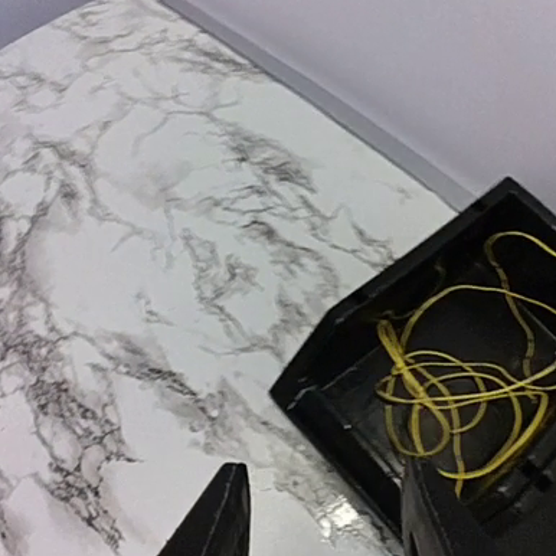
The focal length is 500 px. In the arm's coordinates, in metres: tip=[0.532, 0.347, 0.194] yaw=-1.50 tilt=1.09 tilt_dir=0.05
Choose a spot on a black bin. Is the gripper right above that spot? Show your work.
Black bin: at (316, 379)
Spot straight below the gripper: (311, 525)
Offset right in the picture ≈ 0.001 m
Offset up in the picture ≈ 0.077 m
Picture right, in the arm's axes = (cos(yaw), sin(yaw)) = (cos(-1.50), sin(-1.50)) = (0.071, -0.997)
Picture up, in the arm's axes = (-sin(yaw), cos(yaw)) = (0.997, 0.071)
Move = offset right × picture right + offset up × picture up = 0.001 × (0.071, -0.997) + 0.077 × (0.997, 0.071) = (0.077, 0.004) m
New position = tip + move = (0.532, 0.347) + (0.077, 0.004) = (0.609, 0.351) m
Distance to move = √(0.077² + 0.004²) = 0.077 m
Lined up (within 0.02 m)? 0.077 ≥ 0.02, so no
